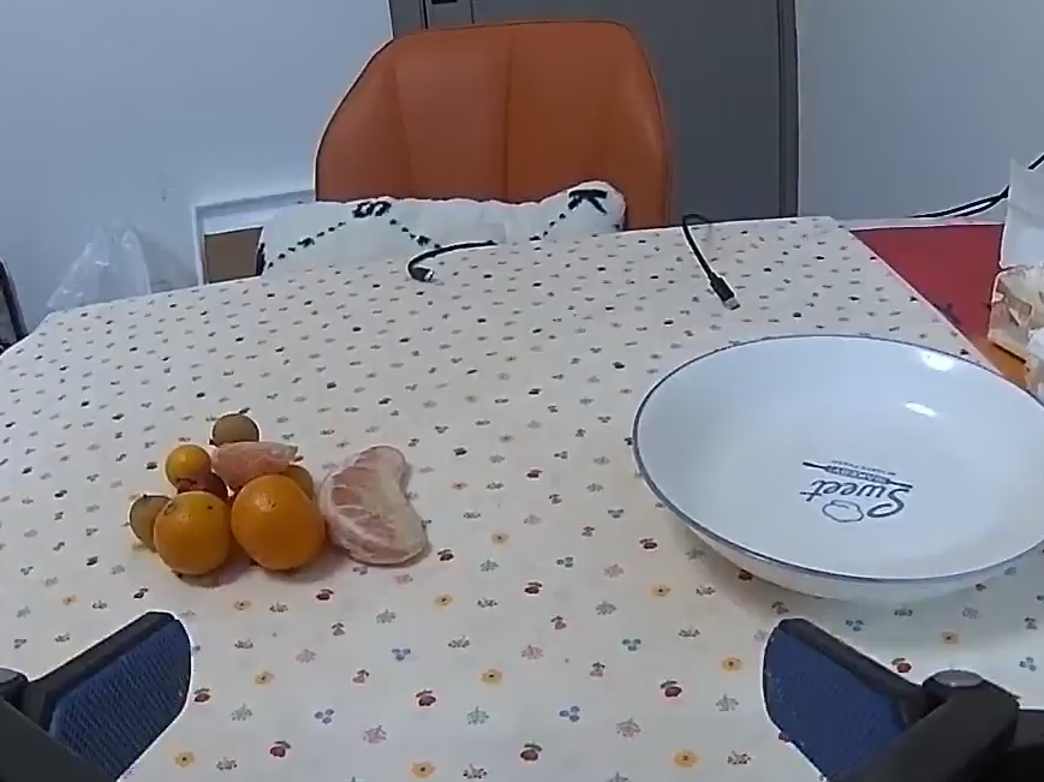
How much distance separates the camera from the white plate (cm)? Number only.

40.5

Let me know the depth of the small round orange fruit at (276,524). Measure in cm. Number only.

38.0

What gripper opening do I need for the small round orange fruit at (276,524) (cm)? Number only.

4.4

